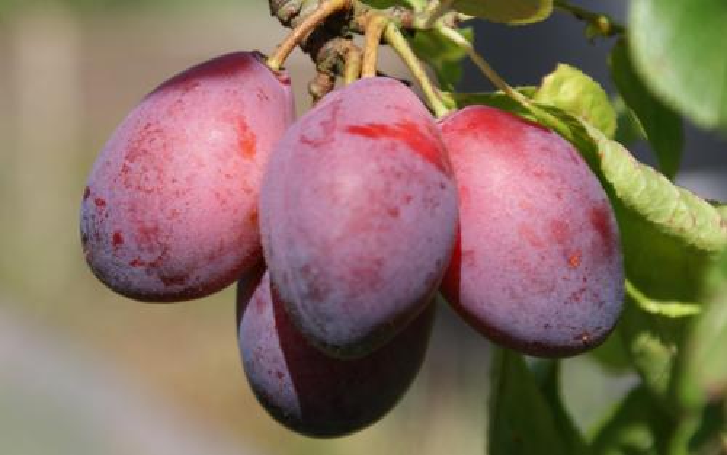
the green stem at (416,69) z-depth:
13 inches
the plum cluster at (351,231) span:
4 inches
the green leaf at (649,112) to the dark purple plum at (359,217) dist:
4 inches
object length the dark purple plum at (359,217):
2 inches
